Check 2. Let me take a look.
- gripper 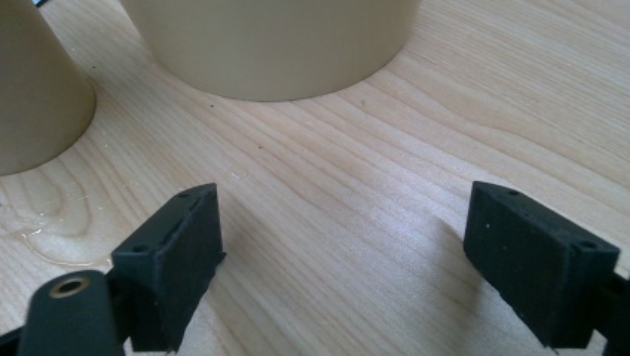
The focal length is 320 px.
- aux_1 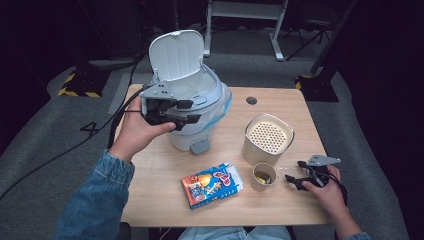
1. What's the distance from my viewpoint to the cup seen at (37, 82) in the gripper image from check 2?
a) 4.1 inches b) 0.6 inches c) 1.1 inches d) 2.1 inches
a) 4.1 inches
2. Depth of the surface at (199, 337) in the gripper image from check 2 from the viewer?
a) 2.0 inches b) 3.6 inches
b) 3.6 inches
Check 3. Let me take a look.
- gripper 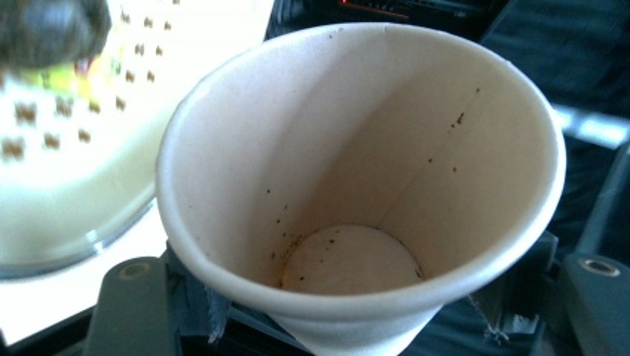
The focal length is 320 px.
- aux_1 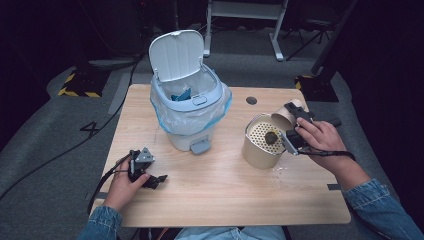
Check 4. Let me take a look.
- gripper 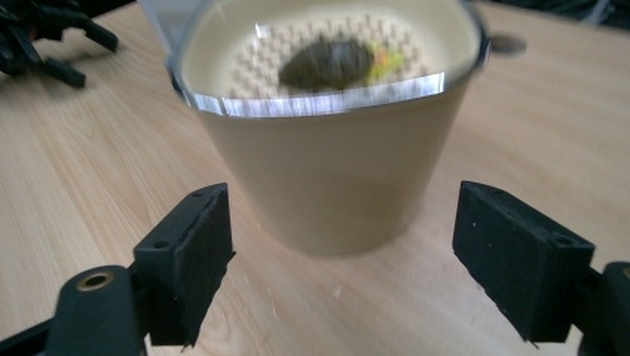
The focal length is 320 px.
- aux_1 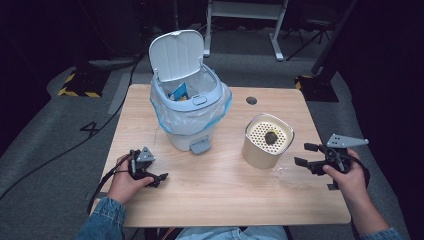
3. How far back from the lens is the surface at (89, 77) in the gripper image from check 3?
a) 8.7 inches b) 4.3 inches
b) 4.3 inches
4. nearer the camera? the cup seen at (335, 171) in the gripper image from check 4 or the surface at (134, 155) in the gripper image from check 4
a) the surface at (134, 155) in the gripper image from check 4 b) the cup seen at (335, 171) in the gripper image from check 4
b) the cup seen at (335, 171) in the gripper image from check 4
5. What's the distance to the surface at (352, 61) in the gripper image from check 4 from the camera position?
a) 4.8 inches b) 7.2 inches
b) 7.2 inches
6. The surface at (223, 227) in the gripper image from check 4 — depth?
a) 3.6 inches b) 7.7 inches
a) 3.6 inches
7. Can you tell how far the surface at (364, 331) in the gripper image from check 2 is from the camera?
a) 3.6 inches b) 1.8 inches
a) 3.6 inches
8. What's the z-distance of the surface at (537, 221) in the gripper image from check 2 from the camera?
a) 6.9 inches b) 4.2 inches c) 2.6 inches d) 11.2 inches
c) 2.6 inches
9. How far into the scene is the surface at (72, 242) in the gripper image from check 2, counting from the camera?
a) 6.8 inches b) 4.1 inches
b) 4.1 inches
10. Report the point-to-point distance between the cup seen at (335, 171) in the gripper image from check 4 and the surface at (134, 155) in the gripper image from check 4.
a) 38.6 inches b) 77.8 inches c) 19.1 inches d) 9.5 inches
d) 9.5 inches
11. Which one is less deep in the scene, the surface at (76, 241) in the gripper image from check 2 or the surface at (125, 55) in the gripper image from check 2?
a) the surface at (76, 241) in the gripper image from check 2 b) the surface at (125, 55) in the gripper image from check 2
a) the surface at (76, 241) in the gripper image from check 2
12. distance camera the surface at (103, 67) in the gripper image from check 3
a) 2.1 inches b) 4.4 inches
b) 4.4 inches
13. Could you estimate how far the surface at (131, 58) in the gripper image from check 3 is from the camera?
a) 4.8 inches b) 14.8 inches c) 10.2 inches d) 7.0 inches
a) 4.8 inches
